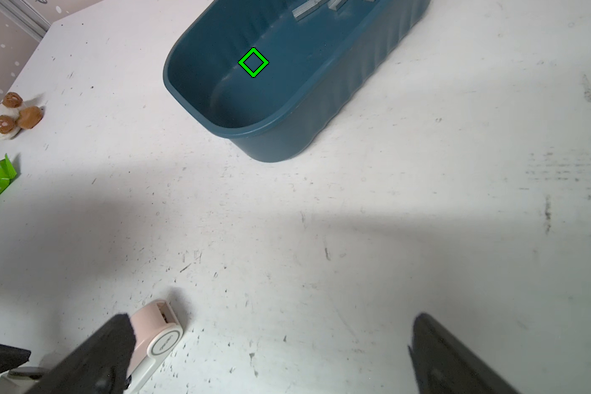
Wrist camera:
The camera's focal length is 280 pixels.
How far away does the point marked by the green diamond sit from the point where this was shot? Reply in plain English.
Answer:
Relative to the camera, the point marked by the green diamond sits at a depth of 0.316 metres.
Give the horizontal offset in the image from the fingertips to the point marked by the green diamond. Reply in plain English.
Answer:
The side-to-side move that centers the gripper on the point marked by the green diamond is 0.017 metres to the left.
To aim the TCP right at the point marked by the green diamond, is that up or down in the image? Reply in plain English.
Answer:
Pointing the TCP at the point marked by the green diamond means moving it in the image up.
